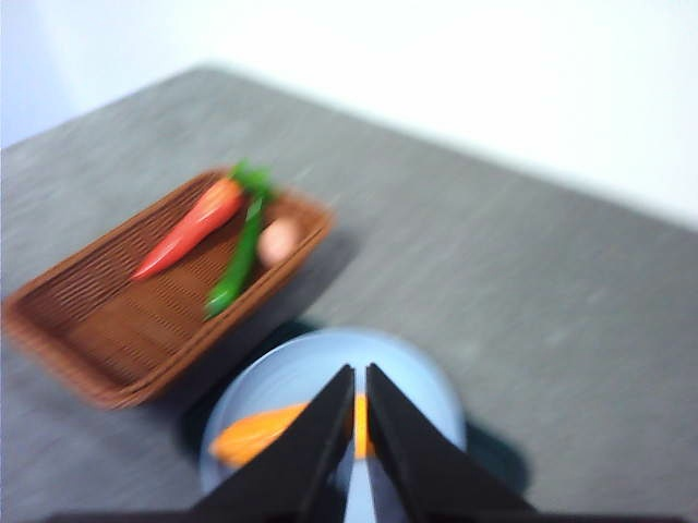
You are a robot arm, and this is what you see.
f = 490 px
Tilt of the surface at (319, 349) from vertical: 39 degrees
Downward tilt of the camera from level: 43 degrees
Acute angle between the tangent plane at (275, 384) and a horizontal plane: 32 degrees
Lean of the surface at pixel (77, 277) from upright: 11 degrees
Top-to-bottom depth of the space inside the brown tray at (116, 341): 6 centimeters
